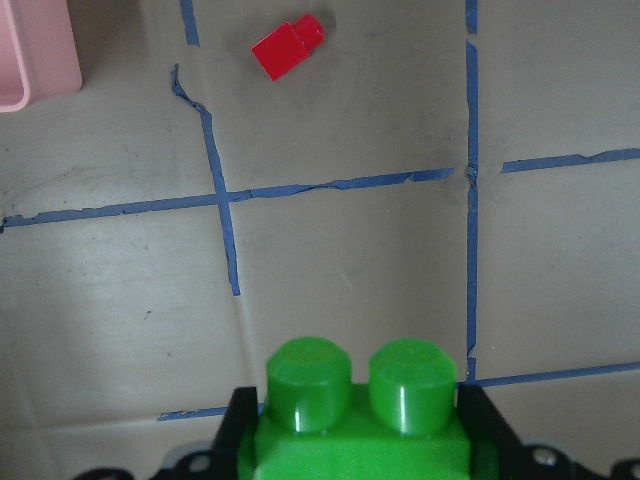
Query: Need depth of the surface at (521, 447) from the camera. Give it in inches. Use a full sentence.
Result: The camera depth at the surface at (521, 447) is 4.4 in.
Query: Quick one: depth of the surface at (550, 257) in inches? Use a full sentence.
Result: From where the picture was taken, the surface at (550, 257) is about 18.4 in away.
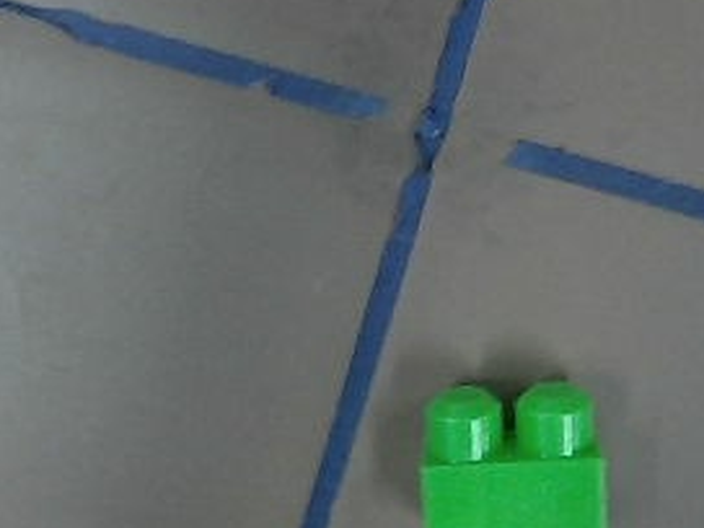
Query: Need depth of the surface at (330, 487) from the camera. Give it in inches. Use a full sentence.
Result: The camera depth at the surface at (330, 487) is 16.6 in.
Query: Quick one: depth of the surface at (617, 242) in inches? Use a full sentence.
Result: From where the picture was taken, the surface at (617, 242) is about 15.3 in away.
